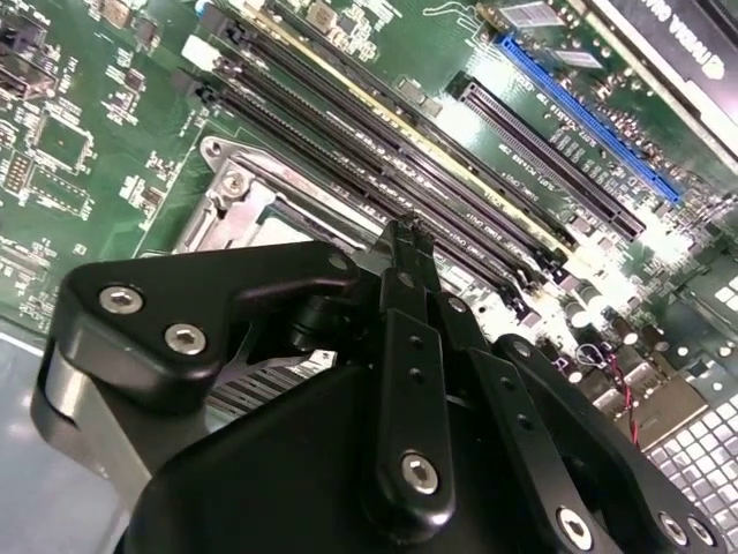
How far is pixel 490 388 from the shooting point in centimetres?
9.1

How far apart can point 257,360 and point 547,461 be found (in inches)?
2.50

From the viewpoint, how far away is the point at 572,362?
20.7cm

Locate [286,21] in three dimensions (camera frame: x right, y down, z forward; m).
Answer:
(-0.025, -0.079, 0.142)

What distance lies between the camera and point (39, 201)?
17.1 cm

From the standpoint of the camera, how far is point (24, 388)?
0.183m

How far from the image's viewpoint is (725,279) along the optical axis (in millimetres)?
181

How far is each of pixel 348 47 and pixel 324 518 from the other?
13.8 centimetres

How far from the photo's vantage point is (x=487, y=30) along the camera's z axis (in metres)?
0.147

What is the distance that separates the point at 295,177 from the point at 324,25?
51 mm

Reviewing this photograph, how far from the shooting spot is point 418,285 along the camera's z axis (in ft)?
0.407

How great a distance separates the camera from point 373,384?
0.083 metres

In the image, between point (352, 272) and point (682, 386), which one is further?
point (682, 386)

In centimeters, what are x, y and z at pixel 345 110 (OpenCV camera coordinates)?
(-0.7, -5.6, 15.5)

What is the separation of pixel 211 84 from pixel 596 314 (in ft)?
0.590

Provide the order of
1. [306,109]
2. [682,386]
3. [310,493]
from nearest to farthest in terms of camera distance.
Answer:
1. [310,493]
2. [306,109]
3. [682,386]

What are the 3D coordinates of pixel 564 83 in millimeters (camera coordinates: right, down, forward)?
(57, -55, 131)

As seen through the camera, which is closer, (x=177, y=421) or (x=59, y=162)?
(x=177, y=421)

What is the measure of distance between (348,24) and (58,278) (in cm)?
15.3

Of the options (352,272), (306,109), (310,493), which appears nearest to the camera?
(310,493)

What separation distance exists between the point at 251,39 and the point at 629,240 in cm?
15.2

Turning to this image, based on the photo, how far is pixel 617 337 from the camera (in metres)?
0.206
